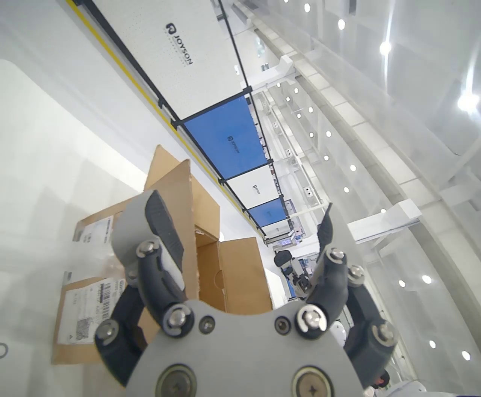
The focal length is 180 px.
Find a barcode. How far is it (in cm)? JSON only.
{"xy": [106, 291], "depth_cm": 23.1}
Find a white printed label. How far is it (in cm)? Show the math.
Pixel: (89, 305)
Edge pixels: (85, 343), (96, 282)
Size in the image = √((96 − 85)² + (343 − 282)²) = 62 px
Physical size ≈ 7.6 cm
Depth = focal length × physical size ÷ size in the image = 180 × 7.6 ÷ 62 = 22.1 cm
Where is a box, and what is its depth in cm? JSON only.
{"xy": [224, 275], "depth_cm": 49.7}
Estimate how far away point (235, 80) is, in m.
2.127
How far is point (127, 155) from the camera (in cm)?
144.4
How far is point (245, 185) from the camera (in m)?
3.785
